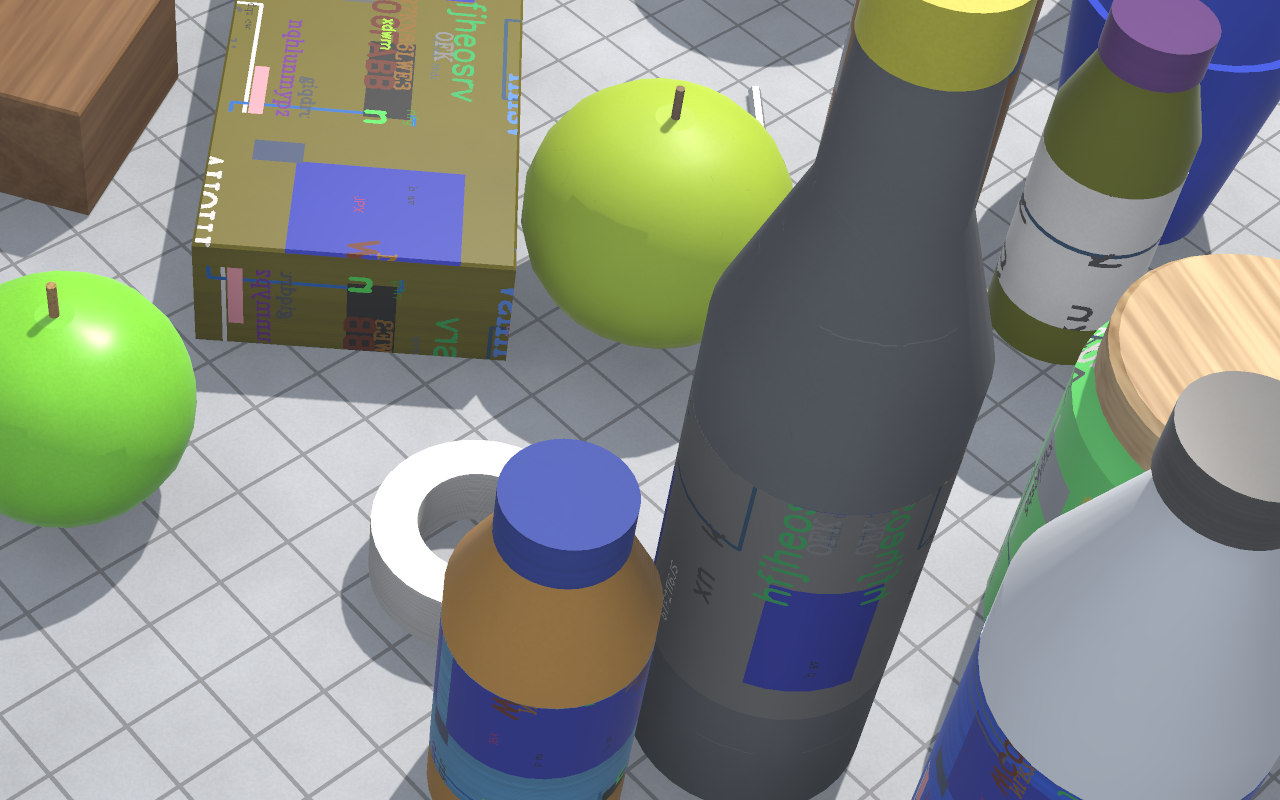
Query: How far does the bottle at (x=545, y=634) lie from the point of view of this shot in cm?
Result: Approximately 43.6 centimetres.
Query: How far away does the spot at pixel (x=870, y=728) sit from the point where this was shot in cm?
Result: Depth: 53.2 centimetres.
Query: I want to know how far the spot at pixel (x=1265, y=270) is from the camera. [cm]
Result: The camera is 50.1 centimetres from the spot at pixel (x=1265, y=270).
Query: In this picture, how far from the camera is the spot at pixel (x=1193, y=384) in cm?
Result: Close to 36.4 centimetres.
Query: Any idea how far the bottle at (x=545, y=634) is from the spot at pixel (x=870, y=728) in cm?
Result: 12.9 centimetres
Query: Given 20 centimetres, is the spot at pixel (x=672, y=715) nearer the camera than that? Write 1 for yes and 0 for no.
Result: 0
Query: How far off is the spot at pixel (x=432, y=239) from whoever took this picture in cm?
Result: Roughly 57.7 centimetres from the viewpoint.
Query: The spot at pixel (x=1096, y=14) — depth in cm?
Result: The spot at pixel (x=1096, y=14) sits about 61.7 centimetres away.
